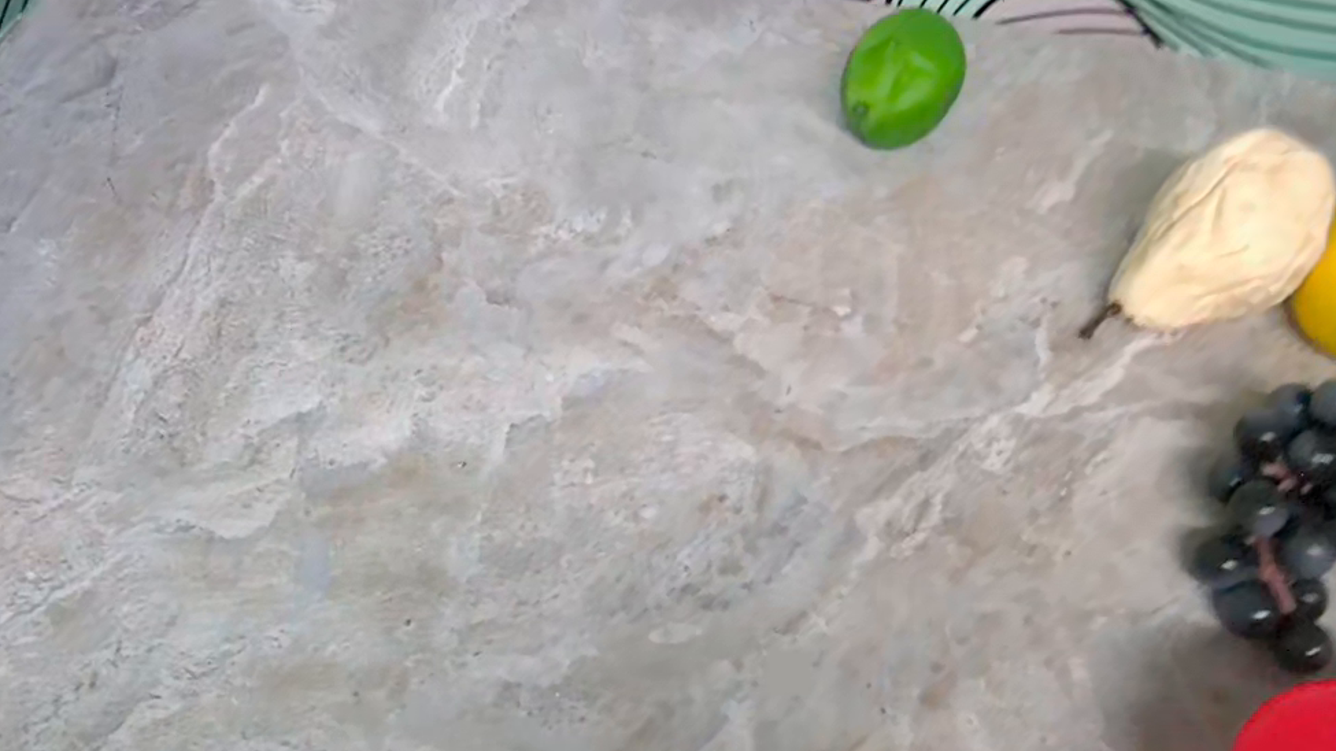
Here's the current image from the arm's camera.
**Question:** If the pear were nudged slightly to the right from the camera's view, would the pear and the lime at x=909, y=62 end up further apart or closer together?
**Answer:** further apart

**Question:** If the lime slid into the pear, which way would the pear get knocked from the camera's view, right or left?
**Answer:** right

